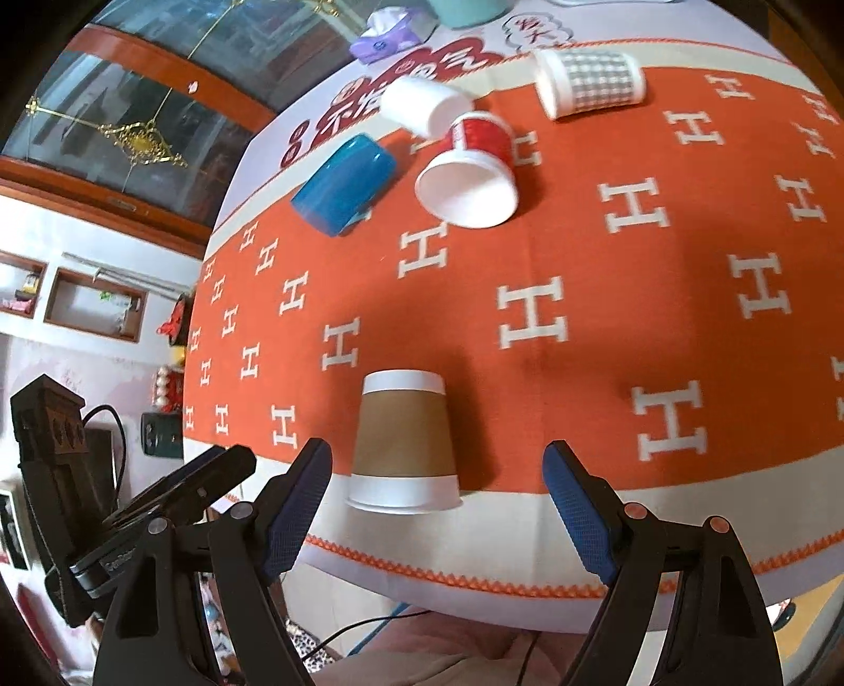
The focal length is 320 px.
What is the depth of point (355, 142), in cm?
25.9
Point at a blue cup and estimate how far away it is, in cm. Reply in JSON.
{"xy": [343, 184], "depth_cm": 27.1}
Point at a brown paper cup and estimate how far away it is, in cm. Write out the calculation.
Location: (403, 440)
Edge pixels: (404, 370), (404, 514)
Apparent size = 514 - 370 = 144 px
Actual size ~ 8.6 cm
Depth = focal length * actual size / apparent size = 320 * 8.6 / 144 = 19.1 cm
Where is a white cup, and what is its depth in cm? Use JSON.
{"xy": [422, 106], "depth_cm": 23.4}
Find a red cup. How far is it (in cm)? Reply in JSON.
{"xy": [471, 169], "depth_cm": 19.1}
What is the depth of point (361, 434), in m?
0.19
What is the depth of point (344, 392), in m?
0.28
